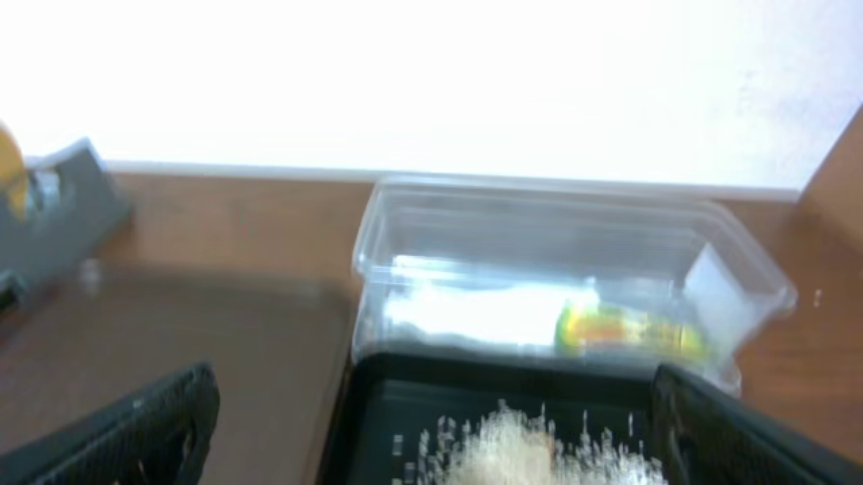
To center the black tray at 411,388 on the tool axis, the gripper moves 1.4cm to the left and 18.0cm down.
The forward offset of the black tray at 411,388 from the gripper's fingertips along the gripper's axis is 19.5cm.
